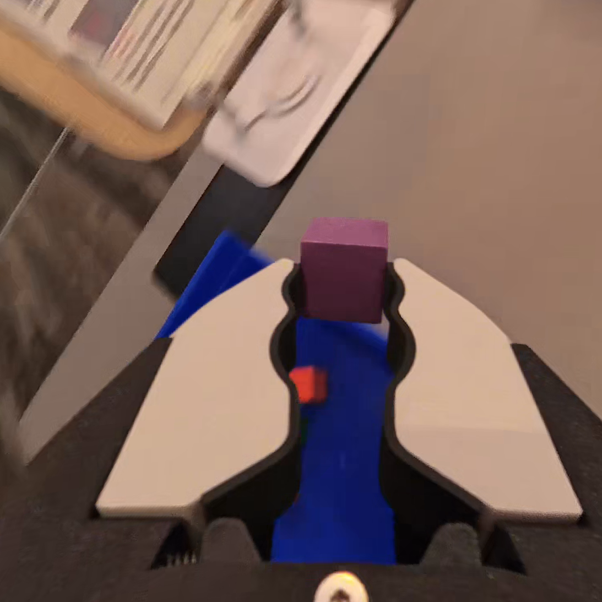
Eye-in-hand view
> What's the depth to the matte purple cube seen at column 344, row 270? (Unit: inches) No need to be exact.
Approximately 5 in.
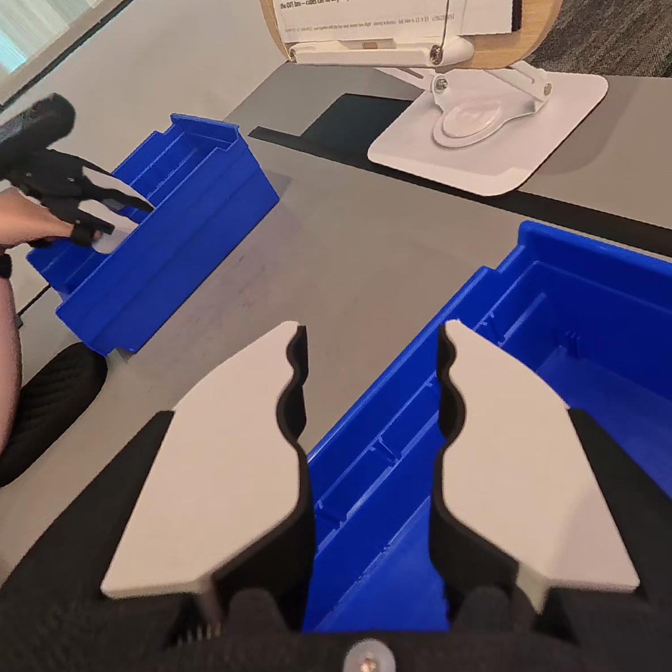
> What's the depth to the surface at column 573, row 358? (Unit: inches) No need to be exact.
Approximately 11 in.
